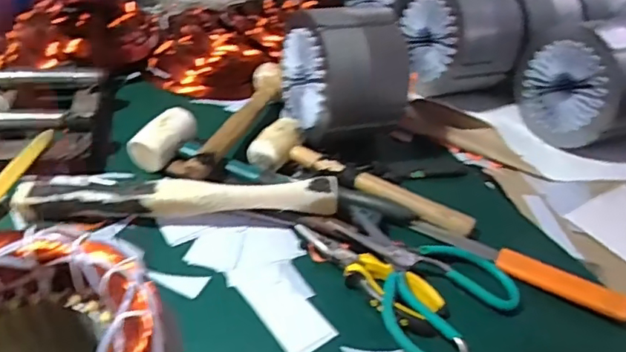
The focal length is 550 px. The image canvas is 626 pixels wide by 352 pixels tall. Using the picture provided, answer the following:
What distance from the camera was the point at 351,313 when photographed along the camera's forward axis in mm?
503

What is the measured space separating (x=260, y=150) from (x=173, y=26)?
0.344 meters

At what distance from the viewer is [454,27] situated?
0.773m

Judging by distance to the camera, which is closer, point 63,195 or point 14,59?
point 63,195

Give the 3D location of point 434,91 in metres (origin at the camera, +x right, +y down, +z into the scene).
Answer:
(0.180, -0.125, 0.850)

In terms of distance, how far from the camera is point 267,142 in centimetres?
63.3

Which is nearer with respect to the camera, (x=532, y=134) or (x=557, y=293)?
(x=557, y=293)

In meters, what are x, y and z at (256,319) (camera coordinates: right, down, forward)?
(-0.051, 0.128, 0.487)

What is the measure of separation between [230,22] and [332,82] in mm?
352

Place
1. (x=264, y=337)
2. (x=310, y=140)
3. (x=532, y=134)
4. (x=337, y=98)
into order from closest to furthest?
1. (x=264, y=337)
2. (x=337, y=98)
3. (x=310, y=140)
4. (x=532, y=134)

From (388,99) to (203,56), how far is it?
0.327 metres

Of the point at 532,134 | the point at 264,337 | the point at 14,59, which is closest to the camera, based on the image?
the point at 264,337

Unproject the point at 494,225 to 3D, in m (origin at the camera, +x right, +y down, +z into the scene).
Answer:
(0.213, 0.059, 0.675)

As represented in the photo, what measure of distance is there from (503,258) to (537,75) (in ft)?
1.111

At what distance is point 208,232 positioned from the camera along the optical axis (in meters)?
0.561

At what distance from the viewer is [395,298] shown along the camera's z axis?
19.99 inches

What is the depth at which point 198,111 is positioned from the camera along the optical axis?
759 millimetres

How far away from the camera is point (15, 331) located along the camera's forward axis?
1.030ft

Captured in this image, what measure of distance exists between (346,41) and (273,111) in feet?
0.579

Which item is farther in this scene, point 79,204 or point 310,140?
point 310,140

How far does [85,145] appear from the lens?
609 millimetres

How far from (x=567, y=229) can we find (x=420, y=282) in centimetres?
22.3

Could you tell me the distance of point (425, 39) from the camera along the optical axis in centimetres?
82.7
